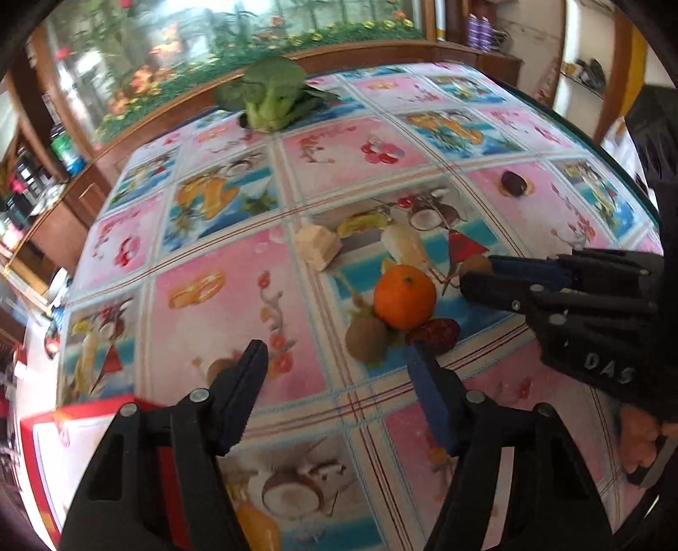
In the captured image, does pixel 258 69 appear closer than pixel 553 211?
No

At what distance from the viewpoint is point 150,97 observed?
2.272ft

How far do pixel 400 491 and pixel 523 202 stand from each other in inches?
9.12

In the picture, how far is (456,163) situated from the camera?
210 millimetres

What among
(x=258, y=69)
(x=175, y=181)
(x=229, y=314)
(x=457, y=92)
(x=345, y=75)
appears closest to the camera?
(x=229, y=314)

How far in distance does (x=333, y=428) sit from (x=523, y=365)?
11.2cm

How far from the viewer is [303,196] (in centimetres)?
20.8

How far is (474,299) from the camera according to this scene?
12.7 cm

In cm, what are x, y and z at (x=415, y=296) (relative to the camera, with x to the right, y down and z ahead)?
(3.8, 0.8, 12.1)

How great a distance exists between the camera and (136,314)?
0.170 metres

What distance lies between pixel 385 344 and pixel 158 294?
0.179 metres

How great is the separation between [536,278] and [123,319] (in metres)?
0.303

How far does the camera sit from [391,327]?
0.128 metres

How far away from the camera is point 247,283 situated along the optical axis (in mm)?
170

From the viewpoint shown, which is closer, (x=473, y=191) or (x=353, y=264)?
(x=353, y=264)

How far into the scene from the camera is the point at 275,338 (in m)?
0.147

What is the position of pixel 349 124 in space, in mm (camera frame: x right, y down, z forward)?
(16, -183, 271)

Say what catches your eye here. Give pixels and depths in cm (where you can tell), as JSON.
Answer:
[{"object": "red lychee", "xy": [432, 334], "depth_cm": 12.2}, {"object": "wooden block", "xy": [318, 246], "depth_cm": 15.1}, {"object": "red-rimmed box", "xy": [63, 428]}, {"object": "brown longan-like fruit", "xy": [367, 338], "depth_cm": 12.2}, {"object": "orange", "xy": [404, 296], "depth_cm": 12.1}, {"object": "dark date", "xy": [513, 182], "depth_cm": 17.4}]
